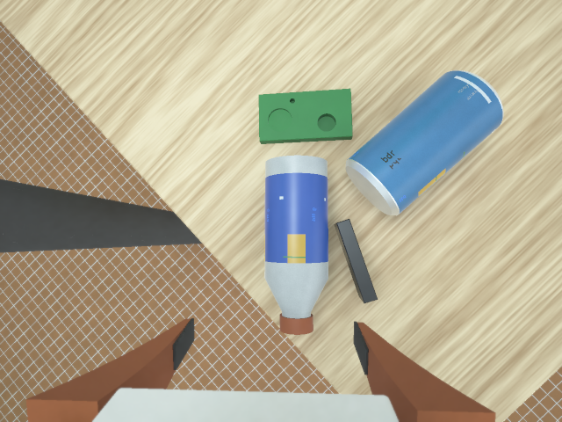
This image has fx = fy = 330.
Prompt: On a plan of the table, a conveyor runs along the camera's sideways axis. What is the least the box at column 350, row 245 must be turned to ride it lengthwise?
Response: 72°.

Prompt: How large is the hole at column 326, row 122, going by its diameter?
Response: 1.8 cm.

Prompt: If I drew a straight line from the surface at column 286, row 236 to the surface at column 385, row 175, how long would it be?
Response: 9.4 cm.

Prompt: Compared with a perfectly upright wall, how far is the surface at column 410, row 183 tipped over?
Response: 56°.

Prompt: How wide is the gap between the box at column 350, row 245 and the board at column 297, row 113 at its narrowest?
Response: 8.2 cm.

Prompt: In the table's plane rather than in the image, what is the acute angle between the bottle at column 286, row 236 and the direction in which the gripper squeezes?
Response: 90°.

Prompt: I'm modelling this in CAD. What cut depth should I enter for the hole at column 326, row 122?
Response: 0.8 cm.

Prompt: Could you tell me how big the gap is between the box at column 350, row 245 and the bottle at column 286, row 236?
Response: 0.7 cm.

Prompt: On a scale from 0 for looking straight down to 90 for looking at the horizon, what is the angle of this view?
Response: 8°.

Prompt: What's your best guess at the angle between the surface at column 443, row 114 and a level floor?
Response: 9°.

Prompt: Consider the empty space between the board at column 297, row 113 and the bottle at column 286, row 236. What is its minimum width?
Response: 2.8 cm.

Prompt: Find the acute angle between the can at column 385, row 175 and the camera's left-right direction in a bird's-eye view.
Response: 41°.

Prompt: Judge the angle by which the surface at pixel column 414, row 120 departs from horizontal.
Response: 33°.

